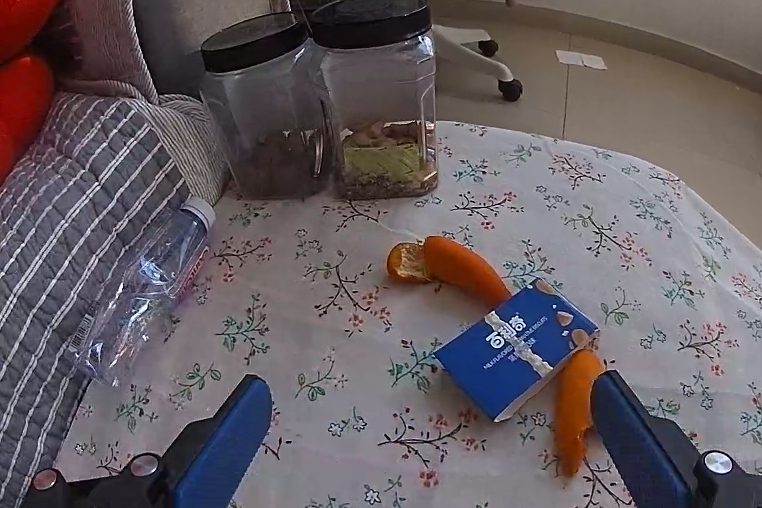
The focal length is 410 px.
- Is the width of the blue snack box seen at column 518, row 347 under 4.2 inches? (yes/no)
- Yes
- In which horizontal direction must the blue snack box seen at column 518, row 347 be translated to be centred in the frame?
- Left
